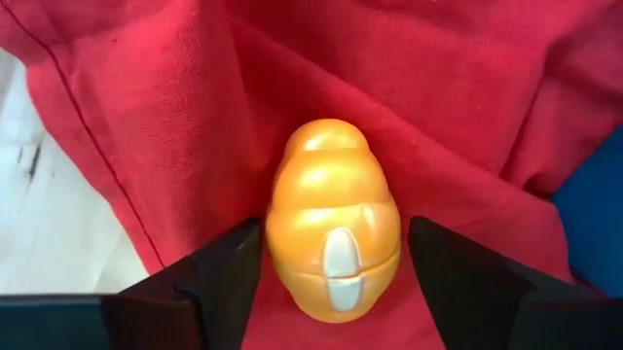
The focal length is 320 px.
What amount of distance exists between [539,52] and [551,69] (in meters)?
0.01

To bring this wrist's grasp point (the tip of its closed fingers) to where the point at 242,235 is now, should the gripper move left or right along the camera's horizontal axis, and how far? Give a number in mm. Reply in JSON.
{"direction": "left", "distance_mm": 30}

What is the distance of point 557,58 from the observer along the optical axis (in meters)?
0.10

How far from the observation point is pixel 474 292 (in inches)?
2.78

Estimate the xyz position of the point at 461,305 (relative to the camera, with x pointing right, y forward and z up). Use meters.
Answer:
(0.036, 0.076, -0.031)

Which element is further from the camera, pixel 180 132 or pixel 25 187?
pixel 25 187

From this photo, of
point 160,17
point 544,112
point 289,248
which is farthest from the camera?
point 544,112

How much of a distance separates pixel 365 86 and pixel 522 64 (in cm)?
5.0

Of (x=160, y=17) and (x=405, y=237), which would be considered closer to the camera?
(x=160, y=17)

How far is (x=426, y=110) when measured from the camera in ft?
0.34

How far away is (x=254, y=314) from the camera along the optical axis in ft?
0.39

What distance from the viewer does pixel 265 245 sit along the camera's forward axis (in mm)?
105

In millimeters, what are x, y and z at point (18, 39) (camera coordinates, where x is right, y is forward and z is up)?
(-72, 77, 34)

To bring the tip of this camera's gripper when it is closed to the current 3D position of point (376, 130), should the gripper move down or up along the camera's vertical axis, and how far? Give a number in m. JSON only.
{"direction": "up", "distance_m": 0.033}

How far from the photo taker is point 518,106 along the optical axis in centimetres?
10.2

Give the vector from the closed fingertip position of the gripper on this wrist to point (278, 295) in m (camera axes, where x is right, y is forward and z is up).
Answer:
(-0.023, 0.010, -0.025)

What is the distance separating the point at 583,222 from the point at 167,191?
0.456 feet

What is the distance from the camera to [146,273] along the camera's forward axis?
120mm

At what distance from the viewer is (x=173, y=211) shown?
8.3 centimetres

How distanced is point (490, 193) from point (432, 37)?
0.179 ft

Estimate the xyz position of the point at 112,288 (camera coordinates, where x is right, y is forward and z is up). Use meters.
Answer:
(-0.078, 0.121, -0.043)

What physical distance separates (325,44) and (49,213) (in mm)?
108

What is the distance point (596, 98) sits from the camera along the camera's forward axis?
0.360ft

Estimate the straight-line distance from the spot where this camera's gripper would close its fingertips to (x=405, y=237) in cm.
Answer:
2.3

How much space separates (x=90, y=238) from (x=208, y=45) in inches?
3.55

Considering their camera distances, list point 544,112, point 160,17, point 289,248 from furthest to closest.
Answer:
point 544,112 > point 289,248 > point 160,17

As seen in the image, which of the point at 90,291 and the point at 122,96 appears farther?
the point at 90,291
